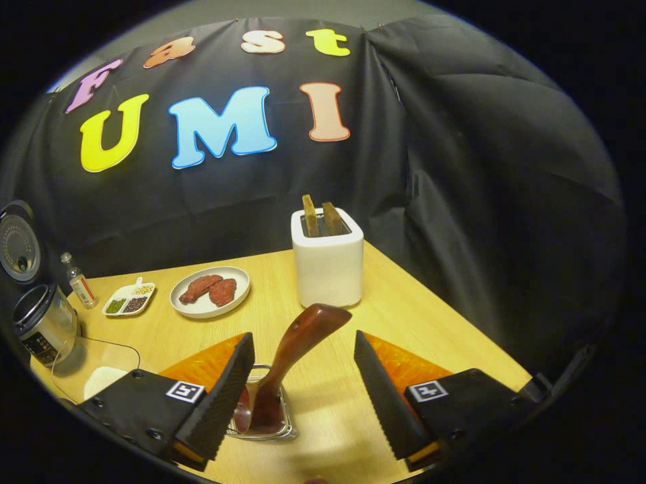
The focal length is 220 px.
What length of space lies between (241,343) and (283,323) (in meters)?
0.249

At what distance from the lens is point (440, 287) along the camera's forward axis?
684 mm

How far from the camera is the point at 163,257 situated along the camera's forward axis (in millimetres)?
611

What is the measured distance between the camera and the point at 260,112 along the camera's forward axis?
0.591 meters

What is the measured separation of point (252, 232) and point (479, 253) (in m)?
0.779

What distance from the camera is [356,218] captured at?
853mm

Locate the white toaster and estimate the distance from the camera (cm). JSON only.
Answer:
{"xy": [327, 259], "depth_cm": 32.5}

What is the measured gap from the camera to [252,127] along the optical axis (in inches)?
23.61

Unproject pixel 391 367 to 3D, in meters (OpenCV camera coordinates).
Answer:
(0.038, 0.075, 0.092)

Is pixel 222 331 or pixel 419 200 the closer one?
pixel 222 331

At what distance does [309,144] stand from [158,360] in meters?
0.812

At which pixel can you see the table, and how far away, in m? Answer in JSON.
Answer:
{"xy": [411, 316], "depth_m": 0.339}

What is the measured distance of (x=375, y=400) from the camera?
8.2 centimetres

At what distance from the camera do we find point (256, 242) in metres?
0.731

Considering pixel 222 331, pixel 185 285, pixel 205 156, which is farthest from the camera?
pixel 205 156

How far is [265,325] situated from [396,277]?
30.0 centimetres

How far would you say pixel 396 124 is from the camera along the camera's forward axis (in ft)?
2.335

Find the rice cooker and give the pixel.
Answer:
(40, 316)

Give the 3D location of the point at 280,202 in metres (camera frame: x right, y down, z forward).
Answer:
(-0.143, -0.154, 0.719)

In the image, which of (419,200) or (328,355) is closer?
(328,355)
